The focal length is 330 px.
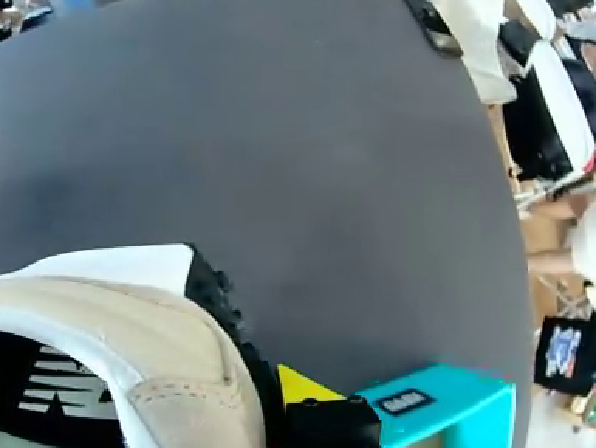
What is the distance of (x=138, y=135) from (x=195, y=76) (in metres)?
0.114

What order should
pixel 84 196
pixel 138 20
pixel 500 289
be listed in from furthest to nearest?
1. pixel 500 289
2. pixel 138 20
3. pixel 84 196

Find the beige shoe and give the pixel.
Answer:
(70, 344)

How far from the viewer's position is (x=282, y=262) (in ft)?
1.229

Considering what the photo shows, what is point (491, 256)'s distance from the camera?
0.453 metres

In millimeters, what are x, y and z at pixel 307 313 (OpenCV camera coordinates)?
(12, 103, 370)

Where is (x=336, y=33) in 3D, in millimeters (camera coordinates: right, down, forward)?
(72, -309, 468)

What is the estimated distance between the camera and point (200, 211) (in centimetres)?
36.4

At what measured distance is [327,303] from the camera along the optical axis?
1.240 ft

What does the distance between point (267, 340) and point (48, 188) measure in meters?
0.332

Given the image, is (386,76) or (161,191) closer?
(161,191)

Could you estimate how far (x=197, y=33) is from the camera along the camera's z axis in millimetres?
413

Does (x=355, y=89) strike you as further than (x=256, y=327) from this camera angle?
Yes

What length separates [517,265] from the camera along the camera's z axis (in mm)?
466

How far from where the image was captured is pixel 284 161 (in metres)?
0.400

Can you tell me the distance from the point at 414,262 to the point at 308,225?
15.2 cm

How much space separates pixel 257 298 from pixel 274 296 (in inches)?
0.77

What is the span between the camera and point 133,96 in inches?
14.64
